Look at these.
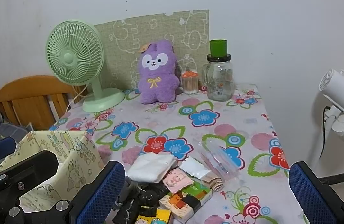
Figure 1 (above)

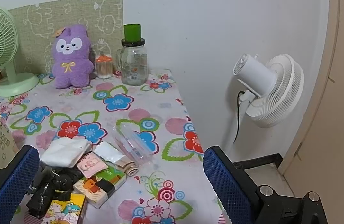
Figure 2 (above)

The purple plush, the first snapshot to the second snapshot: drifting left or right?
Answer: Left.
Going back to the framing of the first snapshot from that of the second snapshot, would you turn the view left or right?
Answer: Left.
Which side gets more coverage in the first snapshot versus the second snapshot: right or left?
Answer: Left.
